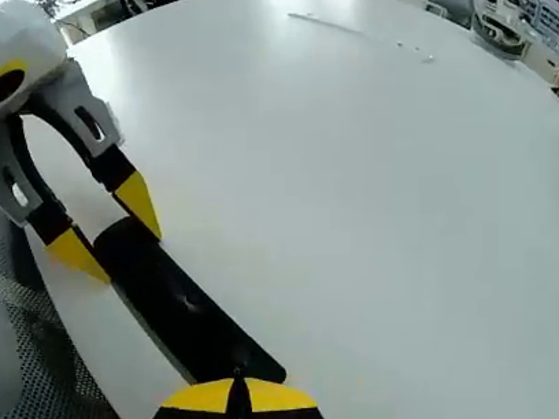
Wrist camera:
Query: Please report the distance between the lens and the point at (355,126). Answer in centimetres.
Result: About 25.8cm
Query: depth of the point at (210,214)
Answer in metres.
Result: About 0.197m
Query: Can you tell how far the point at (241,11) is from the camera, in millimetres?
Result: About 529mm
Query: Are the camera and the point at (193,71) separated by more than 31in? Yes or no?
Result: No
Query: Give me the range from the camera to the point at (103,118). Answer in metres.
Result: About 0.143m
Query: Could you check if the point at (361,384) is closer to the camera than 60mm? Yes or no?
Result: No
